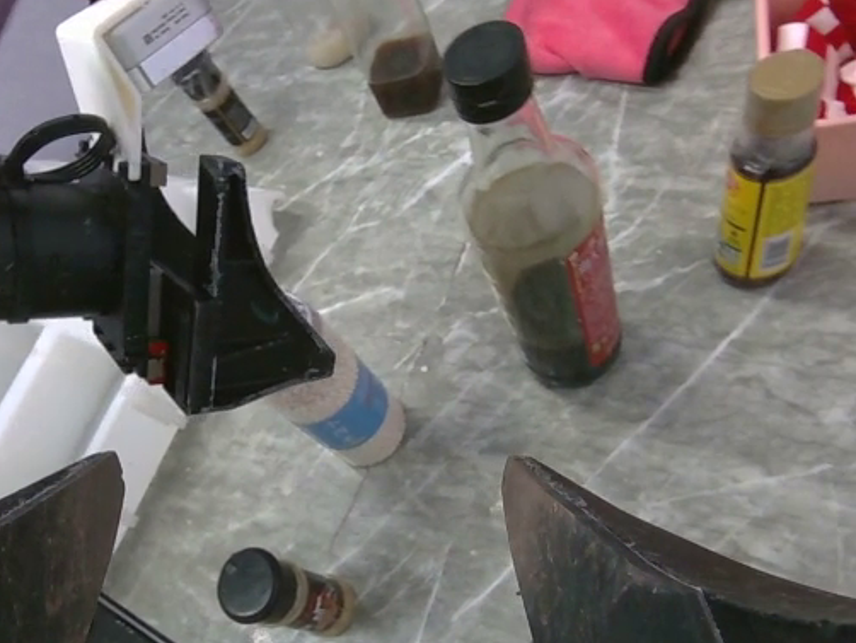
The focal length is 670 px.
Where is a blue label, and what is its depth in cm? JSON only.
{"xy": [353, 413], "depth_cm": 41.1}
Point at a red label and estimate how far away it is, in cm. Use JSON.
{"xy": [594, 302], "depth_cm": 34.9}
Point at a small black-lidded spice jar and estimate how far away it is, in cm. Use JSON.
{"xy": [282, 592], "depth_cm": 36.0}
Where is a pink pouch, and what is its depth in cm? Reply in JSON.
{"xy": [609, 23], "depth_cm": 51.1}
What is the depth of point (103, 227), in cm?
26.1
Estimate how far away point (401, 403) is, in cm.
48.5
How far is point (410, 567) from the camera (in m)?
0.437
